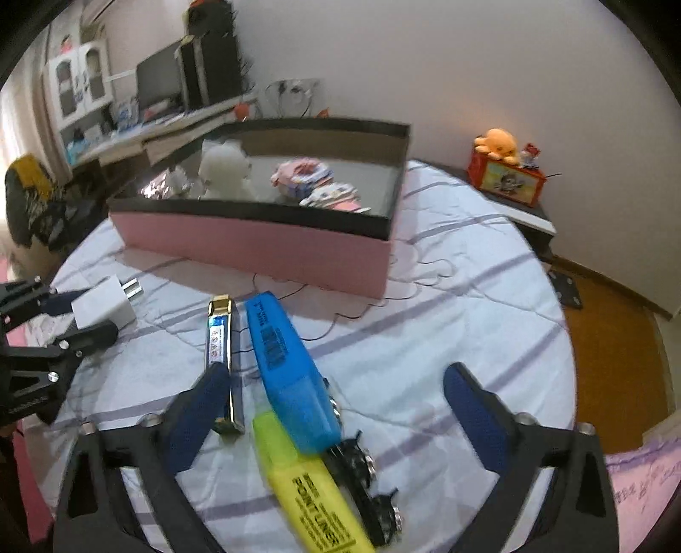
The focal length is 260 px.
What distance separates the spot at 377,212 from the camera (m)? 0.229 meters
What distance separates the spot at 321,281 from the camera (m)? 0.170 meters
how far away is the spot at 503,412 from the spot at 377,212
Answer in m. 0.198 meters
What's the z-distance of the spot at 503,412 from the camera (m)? 0.064 meters
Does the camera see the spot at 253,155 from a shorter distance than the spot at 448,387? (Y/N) N
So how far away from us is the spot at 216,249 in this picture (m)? 0.178 meters
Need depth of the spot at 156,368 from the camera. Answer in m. 0.133 meters
